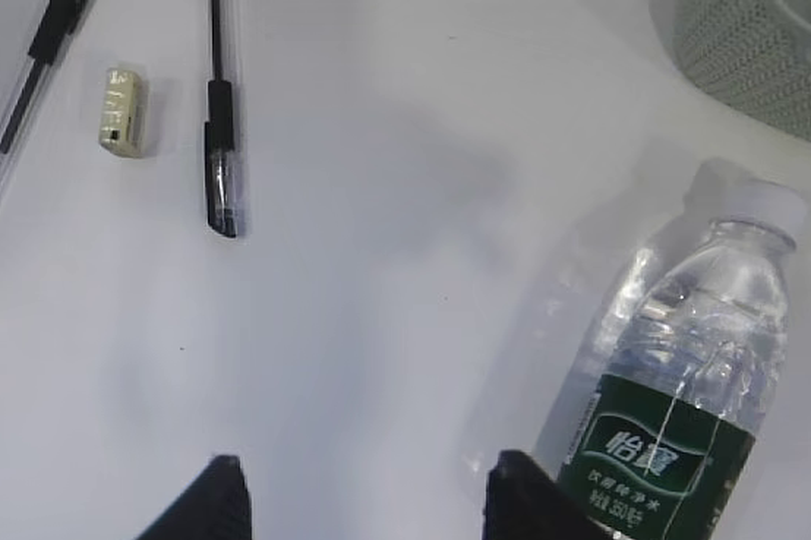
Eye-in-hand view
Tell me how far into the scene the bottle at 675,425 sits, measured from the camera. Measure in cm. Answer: about 26.2 centimeters
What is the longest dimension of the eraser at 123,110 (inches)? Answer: about 1.4 inches
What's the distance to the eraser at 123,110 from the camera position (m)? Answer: about 0.298 meters
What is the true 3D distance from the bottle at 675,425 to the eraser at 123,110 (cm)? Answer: about 24.9 centimeters
